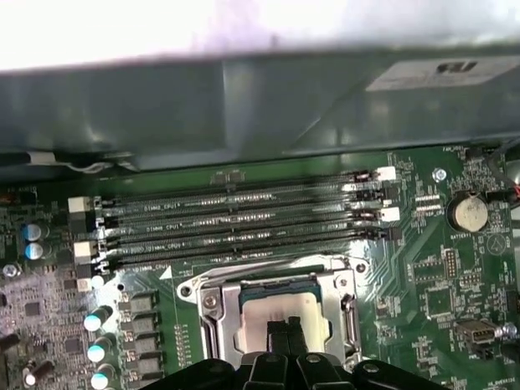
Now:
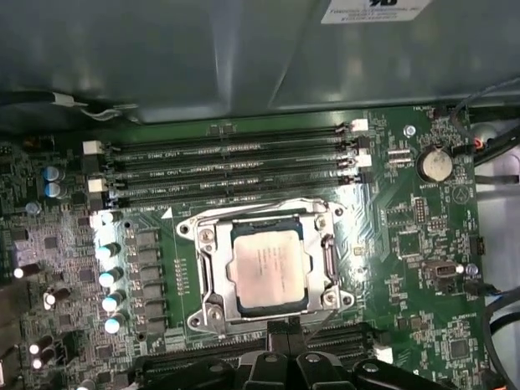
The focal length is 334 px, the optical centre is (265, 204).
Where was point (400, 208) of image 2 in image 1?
[429, 262]
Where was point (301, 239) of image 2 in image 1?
[319, 302]
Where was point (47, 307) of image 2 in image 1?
[26, 386]
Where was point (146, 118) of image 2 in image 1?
[142, 165]
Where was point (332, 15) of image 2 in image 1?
[382, 83]
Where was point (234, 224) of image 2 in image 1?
[243, 286]
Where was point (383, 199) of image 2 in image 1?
[409, 252]
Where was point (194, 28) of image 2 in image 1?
[199, 98]
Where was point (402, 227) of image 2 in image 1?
[431, 283]
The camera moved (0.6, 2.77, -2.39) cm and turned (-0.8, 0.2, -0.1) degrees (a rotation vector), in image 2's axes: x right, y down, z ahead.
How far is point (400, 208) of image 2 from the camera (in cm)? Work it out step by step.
Same point in image 1: (429, 262)
Lens distortion: small
With the camera's turn undone = (429, 262) rotated by (0.8, -0.2, 0.1) degrees = (427, 257)
Shift in y = 257 − 208 = 49 px
Pixels from centre = 257 − 204 = 53 px
Depth = (focal length × move down − pixels from centre × move ahead) ÷ shift = (334 × 2.77 − 53 × (-2.39)) ÷ 49 = (925.18 − (-126.67)) ÷ 49 = 1051.85 ÷ 49 = 21.5 cm
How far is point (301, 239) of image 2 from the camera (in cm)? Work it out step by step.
Same point in image 1: (319, 302)
Lens distortion: small
With the camera's turn undone = (319, 302) rotated by (0.8, -0.2, 0.1) degrees = (317, 297)
Shift in y = 297 − 239 = 58 px
Pixels from centre = 297 − 204 = 93 px
Depth = (focal length × move down − pixels from centre × move ahead) ÷ shift = (334 × 2.77 − 93 × (-2.39)) ÷ 58 = (925.18 − (-222.27)) ÷ 58 = 1147.45 ÷ 58 = 19.8 cm
